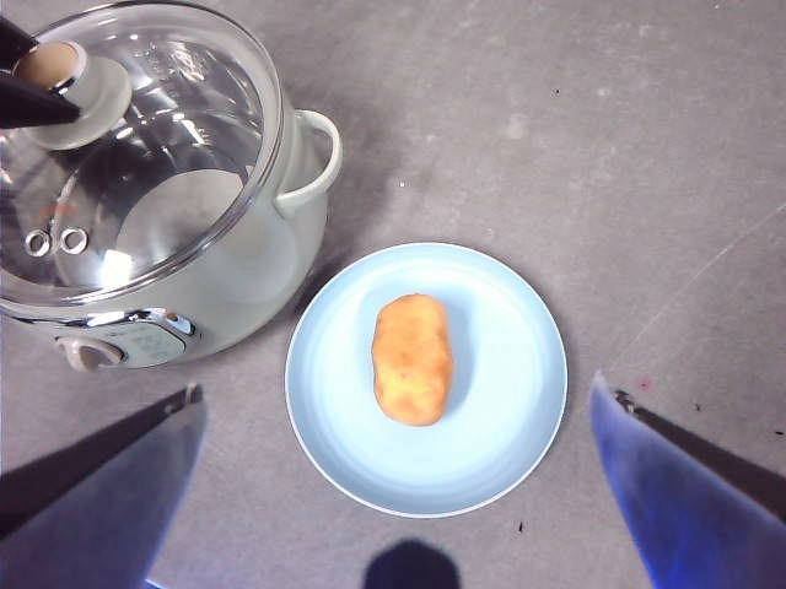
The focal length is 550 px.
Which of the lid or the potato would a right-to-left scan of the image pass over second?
the lid
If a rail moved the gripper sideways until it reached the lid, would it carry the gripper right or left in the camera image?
left
